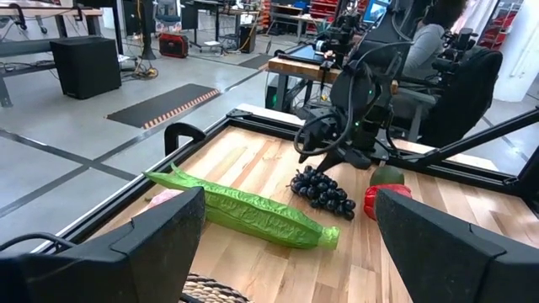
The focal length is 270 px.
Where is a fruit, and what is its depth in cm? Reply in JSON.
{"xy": [388, 175], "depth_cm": 52.1}
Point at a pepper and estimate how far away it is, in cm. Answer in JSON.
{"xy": [367, 207], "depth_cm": 48.5}
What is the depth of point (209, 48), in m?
5.287
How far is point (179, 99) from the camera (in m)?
3.131
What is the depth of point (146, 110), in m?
2.787
